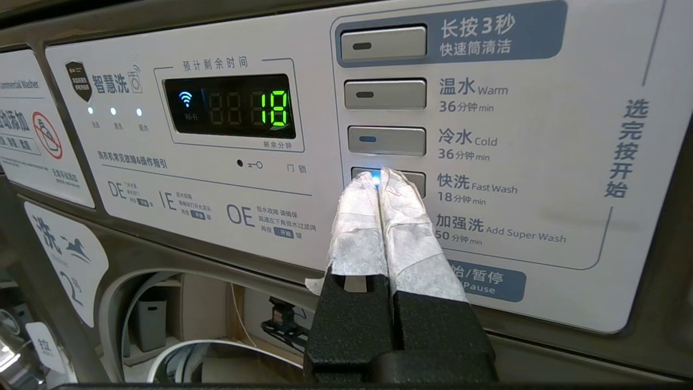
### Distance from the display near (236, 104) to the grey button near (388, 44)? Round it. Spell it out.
eight centimetres

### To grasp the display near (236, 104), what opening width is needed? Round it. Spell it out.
three centimetres

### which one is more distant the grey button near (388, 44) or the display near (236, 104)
the display

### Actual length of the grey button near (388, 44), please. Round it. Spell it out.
three centimetres

